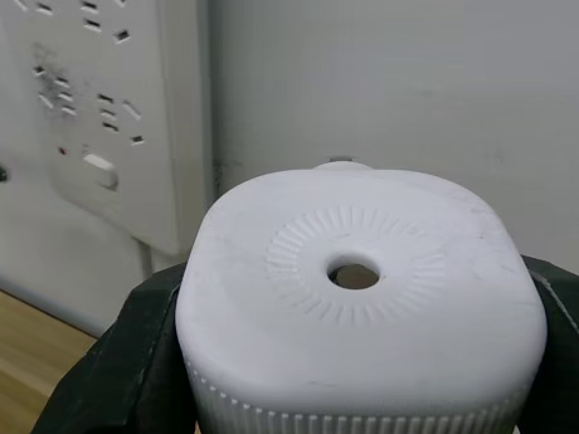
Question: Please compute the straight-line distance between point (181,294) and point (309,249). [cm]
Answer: 2.1cm

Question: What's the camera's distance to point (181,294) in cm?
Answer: 7.5cm

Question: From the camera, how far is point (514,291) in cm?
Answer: 7.1cm

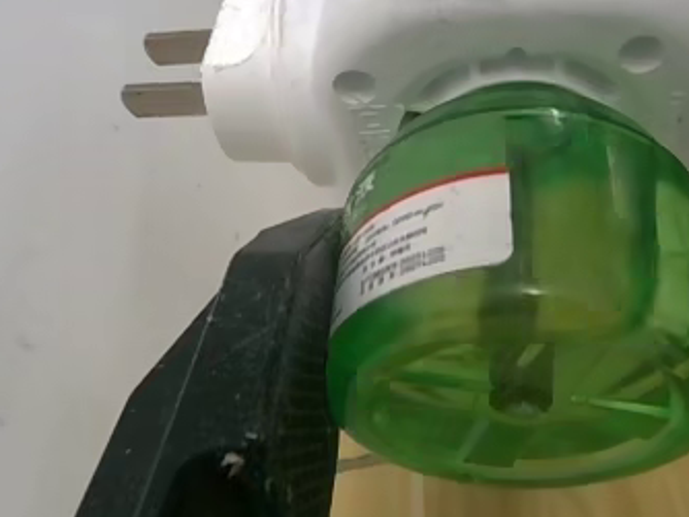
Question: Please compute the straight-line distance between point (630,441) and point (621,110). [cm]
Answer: 3.8cm

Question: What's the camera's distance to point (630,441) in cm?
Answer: 8.4cm

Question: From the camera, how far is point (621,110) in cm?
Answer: 9.4cm

